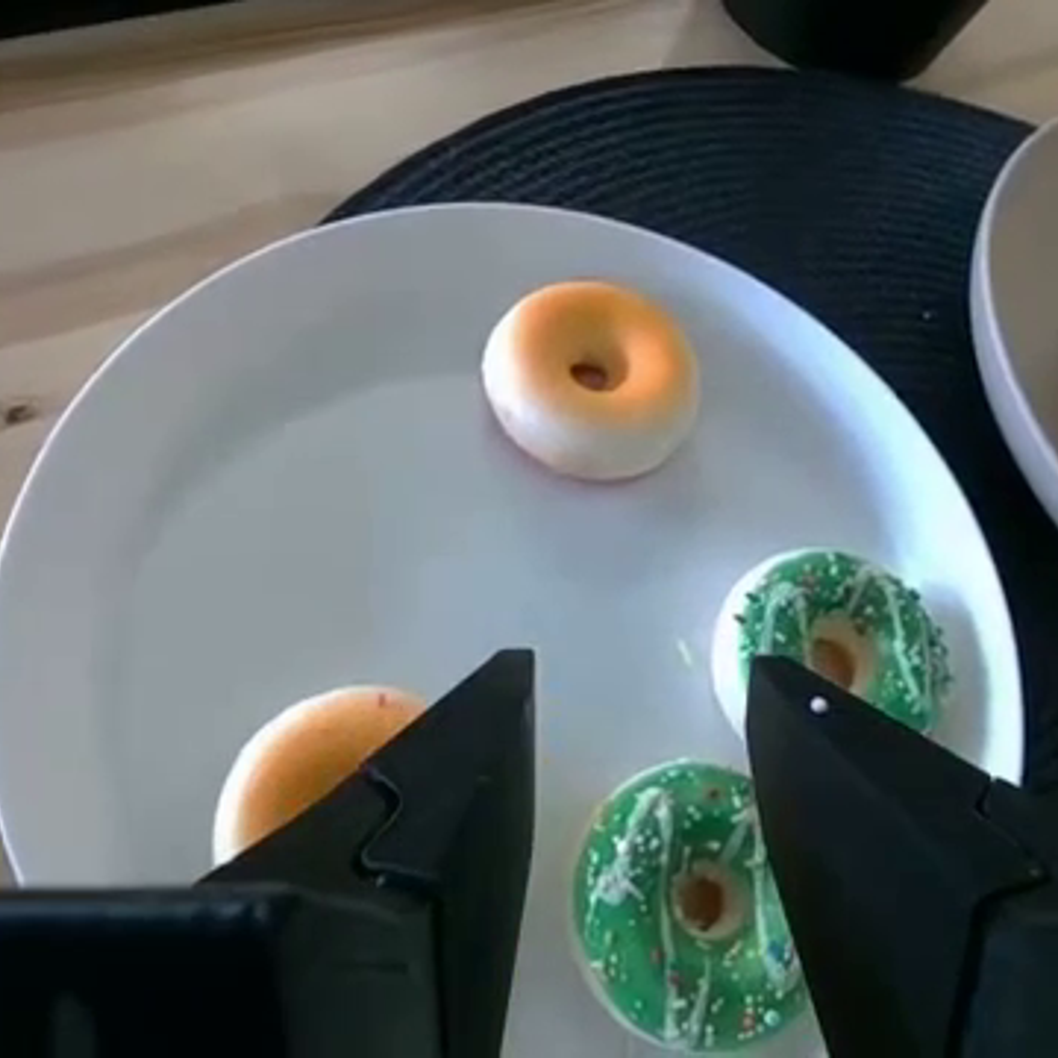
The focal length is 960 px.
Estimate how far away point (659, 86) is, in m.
0.289
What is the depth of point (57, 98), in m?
0.247
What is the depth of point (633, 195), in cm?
26.7
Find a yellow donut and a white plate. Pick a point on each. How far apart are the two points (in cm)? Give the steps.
Yellow donut: pixel (310, 747), depth ≈ 16.5 cm
White plate: pixel (289, 533), depth ≈ 20.2 cm
Difference in the image plane ≈ 4.0 cm
Depth difference = 20.2 - 16.5 = 3.7 cm
Straight-line distance = √(difference in the image plane² + depth difference²) = √(4.0² + 3.7²) = 5.4 cm
